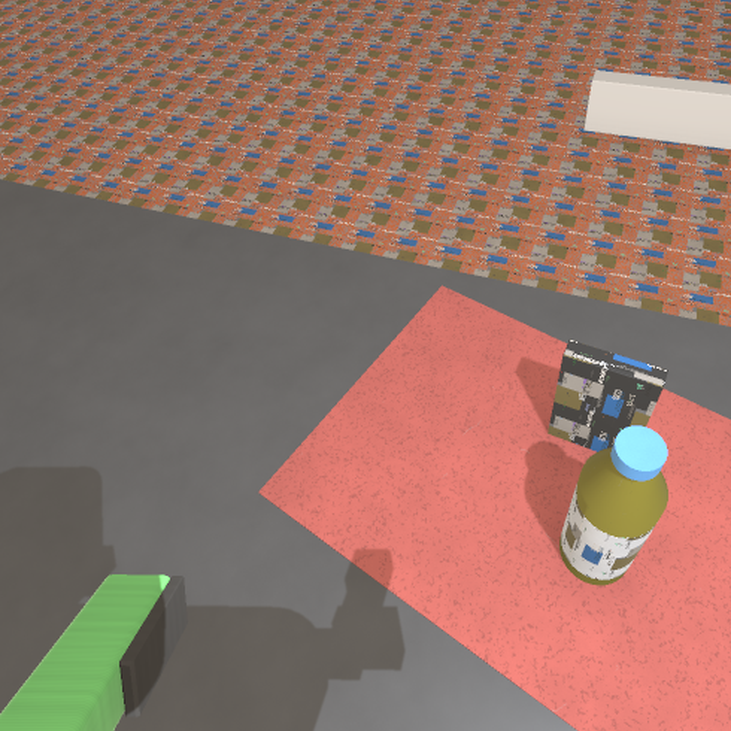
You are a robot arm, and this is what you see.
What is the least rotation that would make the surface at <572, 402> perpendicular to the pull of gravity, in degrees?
90 degrees.
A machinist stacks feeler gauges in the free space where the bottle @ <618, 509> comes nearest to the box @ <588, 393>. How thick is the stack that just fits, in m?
0.058m.
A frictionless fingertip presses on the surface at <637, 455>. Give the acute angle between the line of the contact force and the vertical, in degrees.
0 degrees.
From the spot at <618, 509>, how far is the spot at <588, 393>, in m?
0.127m.
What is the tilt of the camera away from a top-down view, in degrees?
36 degrees.
